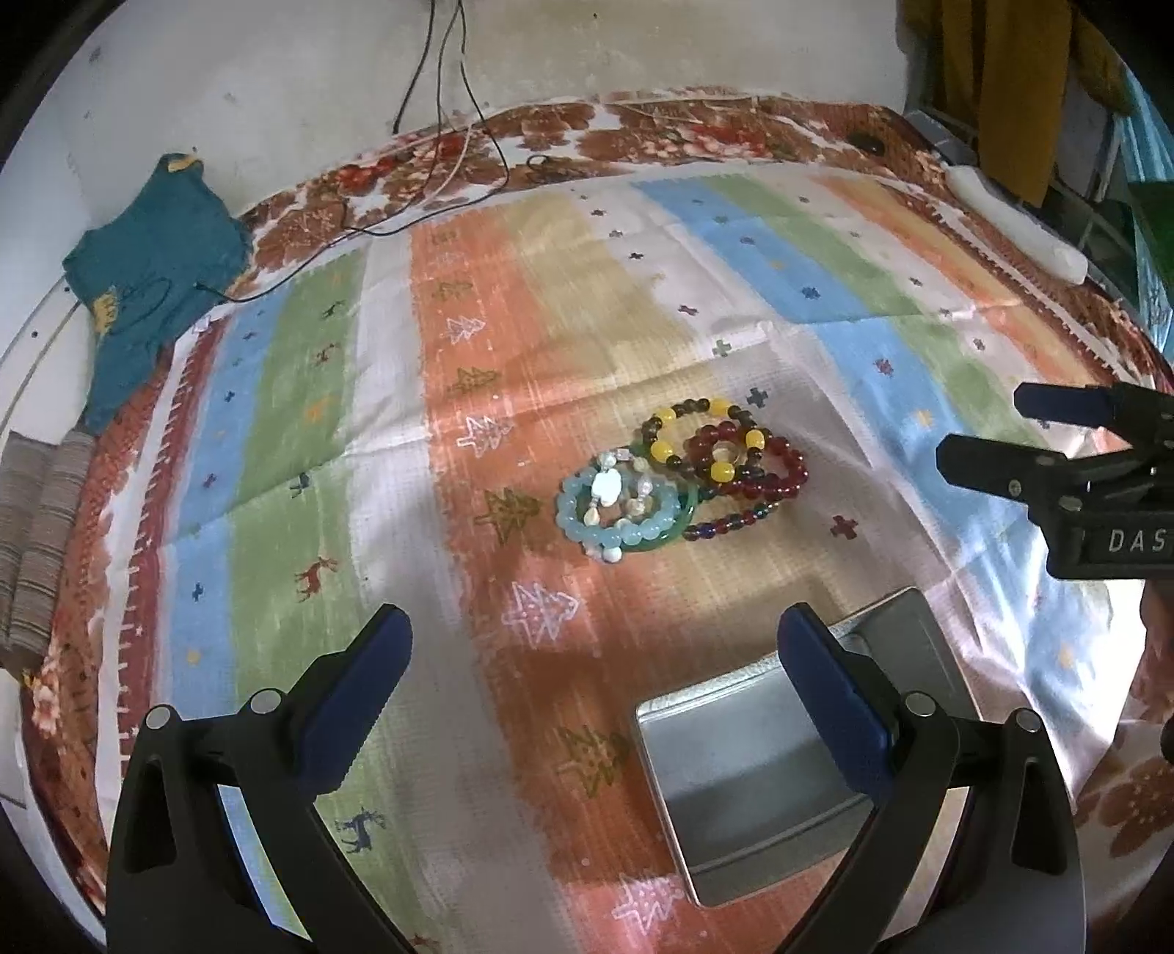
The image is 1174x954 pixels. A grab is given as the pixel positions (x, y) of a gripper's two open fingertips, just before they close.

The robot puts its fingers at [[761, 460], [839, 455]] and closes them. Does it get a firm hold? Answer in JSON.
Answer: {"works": false, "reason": "finger_hits_object"}

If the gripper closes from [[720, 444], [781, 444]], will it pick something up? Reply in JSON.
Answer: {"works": true}

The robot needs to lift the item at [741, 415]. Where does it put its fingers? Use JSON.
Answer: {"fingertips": [[724, 441], [770, 429]]}

